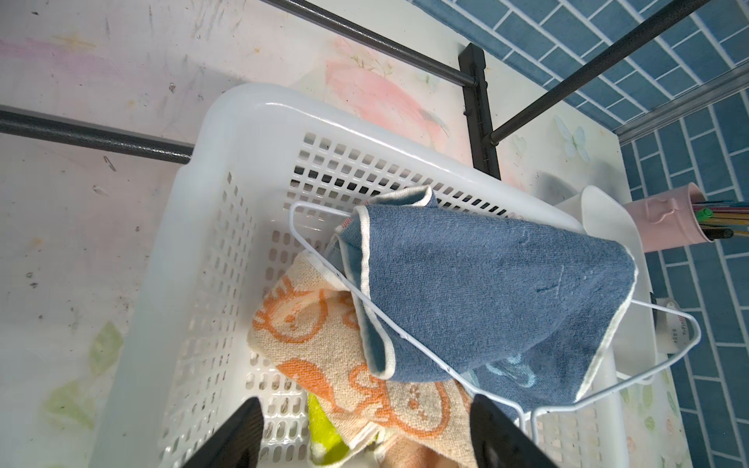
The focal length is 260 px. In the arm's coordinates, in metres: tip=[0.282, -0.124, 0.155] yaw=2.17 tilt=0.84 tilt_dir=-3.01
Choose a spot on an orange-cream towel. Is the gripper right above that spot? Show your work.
Orange-cream towel: pixel (316, 348)
Going straight down, the gripper lands at: (313, 371)
Error right in the picture ~ 0.002 m
Error up in the picture ~ 0.012 m
Picture right, in the arm's axes = (cos(yaw), sin(yaw)) = (cos(2.17), sin(2.17)) = (-0.564, 0.826)
Picture up, in the arm's axes = (-sin(yaw), cos(yaw)) = (-0.826, -0.564)
Move = error right * picture right + error up * picture up = 0.002 * (-0.564, 0.826) + 0.012 * (-0.826, -0.564) = (-0.011, -0.005) m
Goal = tip + move = (0.282, -0.124) + (-0.011, -0.005) = (0.271, -0.129) m
Length of the move = sqrt((-0.011)**2 + (-0.005)**2) = 0.012 m
Lined up (within 0.02 m)? 0.012 < 0.02, so yes
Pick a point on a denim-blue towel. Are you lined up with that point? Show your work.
Denim-blue towel: pixel (487, 283)
Going straight down, the gripper lands at: (313, 371)
Error right in the picture ~ 0.129 m
Error up in the picture ~ 0.054 m
Picture right, in the arm's axes = (cos(yaw), sin(yaw)) = (cos(2.17), sin(2.17)) = (-0.564, 0.826)
Picture up, in the arm's axes = (-sin(yaw), cos(yaw)) = (-0.826, -0.564)
Move = error right * picture right + error up * picture up = 0.129 * (-0.564, 0.826) + 0.054 * (-0.826, -0.564) = (-0.117, 0.076) m
Goal = tip + move = (0.282, -0.124) + (-0.117, 0.076) = (0.165, -0.048) m
Length of the move = sqrt((-0.117)**2 + 0.076**2) = 0.140 m
Lined up (within 0.02 m)? 0.140 >= 0.02, so no
